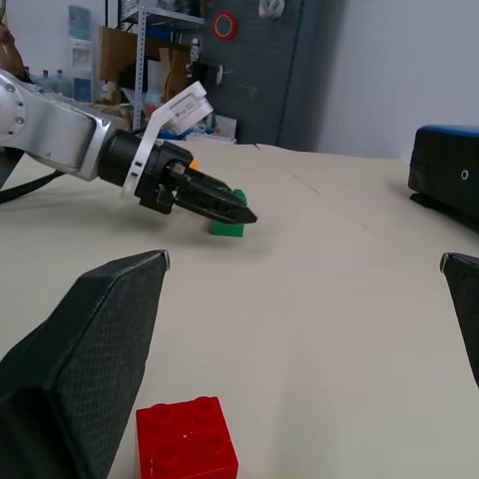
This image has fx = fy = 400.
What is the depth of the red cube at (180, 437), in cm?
13.9
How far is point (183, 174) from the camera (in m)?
0.342
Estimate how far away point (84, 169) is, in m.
0.331
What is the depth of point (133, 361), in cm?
7.8
